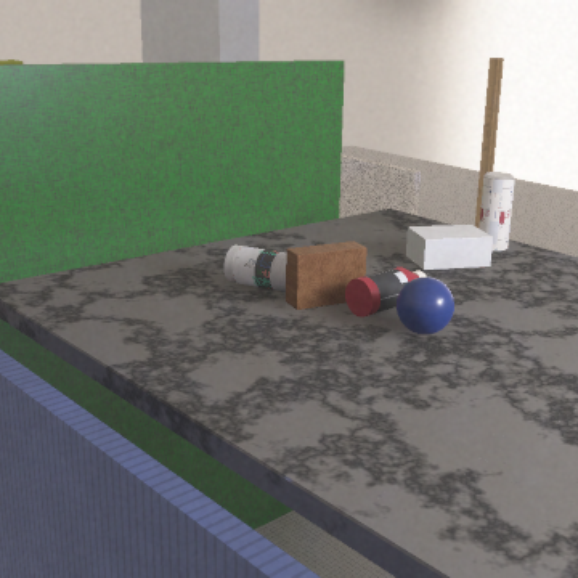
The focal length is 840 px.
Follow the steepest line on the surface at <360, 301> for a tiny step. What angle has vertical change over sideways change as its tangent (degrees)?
90
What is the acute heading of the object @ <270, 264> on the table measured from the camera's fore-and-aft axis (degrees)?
64
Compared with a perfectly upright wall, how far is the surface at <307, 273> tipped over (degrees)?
0
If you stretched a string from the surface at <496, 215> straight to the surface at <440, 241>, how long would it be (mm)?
154
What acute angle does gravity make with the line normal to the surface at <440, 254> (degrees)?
90
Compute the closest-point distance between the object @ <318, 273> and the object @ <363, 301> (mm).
15
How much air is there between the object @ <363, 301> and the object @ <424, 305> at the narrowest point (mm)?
33
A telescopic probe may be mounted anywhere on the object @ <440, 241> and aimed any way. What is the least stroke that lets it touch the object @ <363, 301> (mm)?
130
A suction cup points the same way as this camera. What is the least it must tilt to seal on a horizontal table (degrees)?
71
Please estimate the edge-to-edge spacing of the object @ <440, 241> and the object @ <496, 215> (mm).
27
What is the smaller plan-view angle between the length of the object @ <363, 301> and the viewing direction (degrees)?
50
